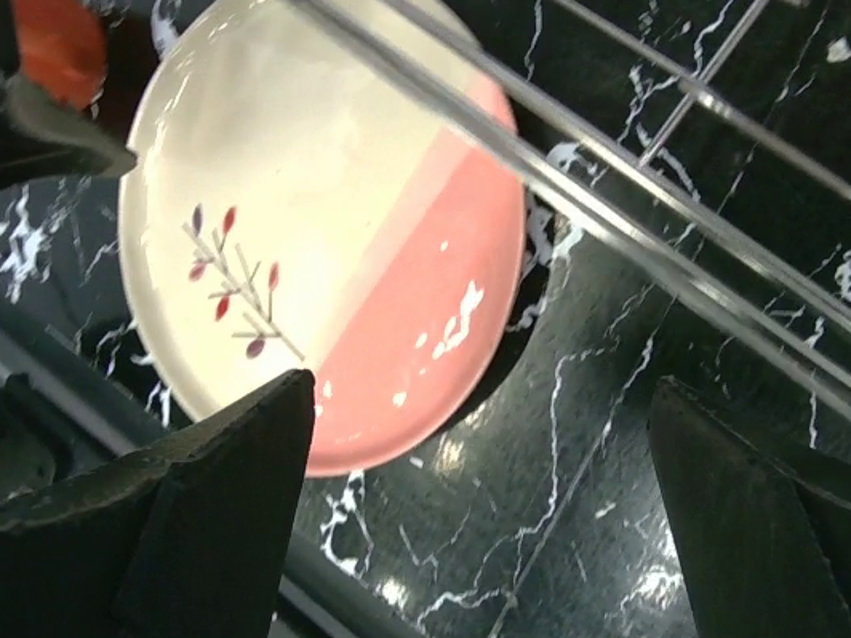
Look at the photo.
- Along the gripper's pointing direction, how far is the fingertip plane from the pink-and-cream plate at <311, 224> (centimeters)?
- 11.5 centimeters
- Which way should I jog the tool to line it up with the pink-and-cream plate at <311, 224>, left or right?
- left
